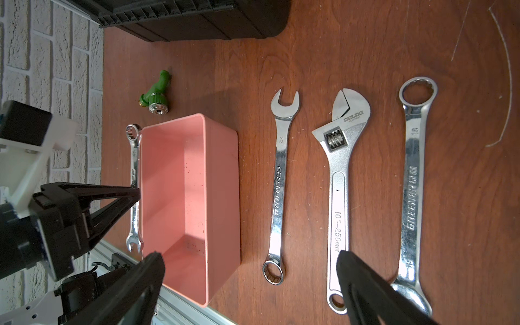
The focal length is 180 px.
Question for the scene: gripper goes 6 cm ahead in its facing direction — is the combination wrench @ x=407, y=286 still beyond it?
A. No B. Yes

A. No

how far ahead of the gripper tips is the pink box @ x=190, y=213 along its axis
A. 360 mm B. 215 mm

B. 215 mm

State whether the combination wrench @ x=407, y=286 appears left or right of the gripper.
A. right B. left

A. right

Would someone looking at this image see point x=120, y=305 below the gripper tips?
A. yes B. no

A. yes

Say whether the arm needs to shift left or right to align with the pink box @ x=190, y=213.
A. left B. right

A. left

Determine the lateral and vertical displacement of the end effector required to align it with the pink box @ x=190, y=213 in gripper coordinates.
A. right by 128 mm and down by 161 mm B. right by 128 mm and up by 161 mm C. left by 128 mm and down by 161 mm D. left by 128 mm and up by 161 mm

C. left by 128 mm and down by 161 mm

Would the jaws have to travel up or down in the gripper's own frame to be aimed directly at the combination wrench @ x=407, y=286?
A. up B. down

B. down

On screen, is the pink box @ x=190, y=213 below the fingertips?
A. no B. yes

A. no

